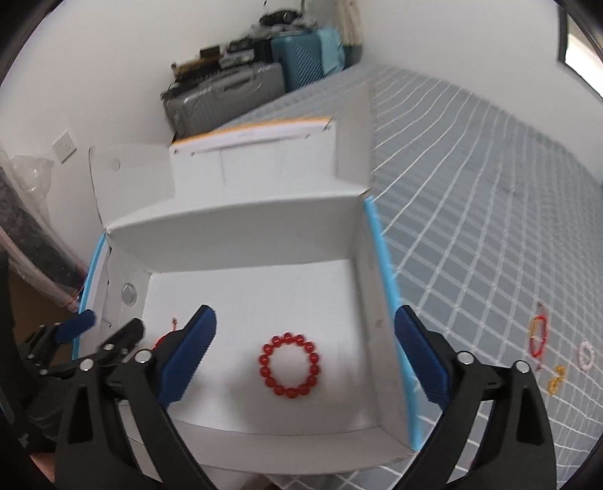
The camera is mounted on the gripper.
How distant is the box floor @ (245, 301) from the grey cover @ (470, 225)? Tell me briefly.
Somewhere around 39.9 cm.

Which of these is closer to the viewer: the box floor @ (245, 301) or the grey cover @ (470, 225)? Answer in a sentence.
I'd say the box floor.

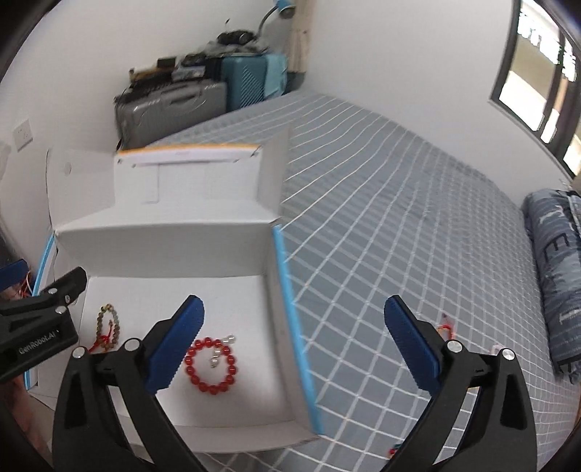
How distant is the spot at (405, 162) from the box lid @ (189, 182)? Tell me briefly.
Somewhere around 76.8 cm.

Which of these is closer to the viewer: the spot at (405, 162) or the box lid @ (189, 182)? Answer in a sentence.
I'd say the box lid @ (189, 182).

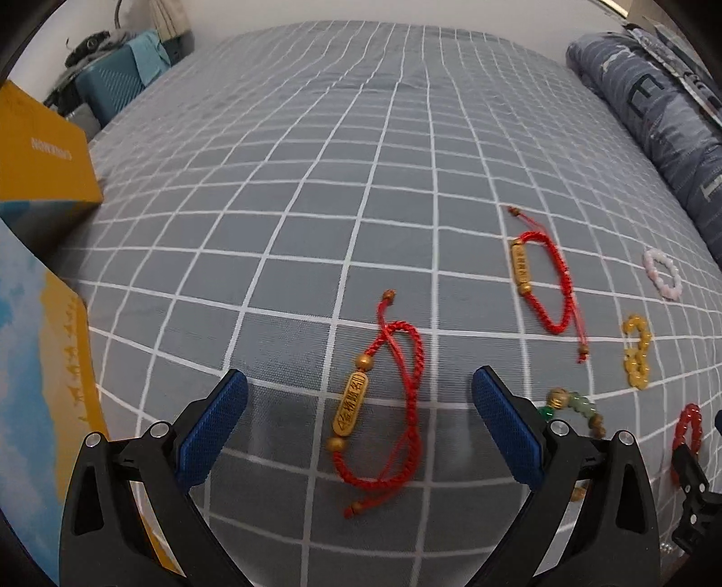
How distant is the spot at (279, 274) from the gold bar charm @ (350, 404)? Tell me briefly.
Somewhere around 8.2 cm.

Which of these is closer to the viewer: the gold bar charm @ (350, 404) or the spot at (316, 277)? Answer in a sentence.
I'd say the gold bar charm @ (350, 404).

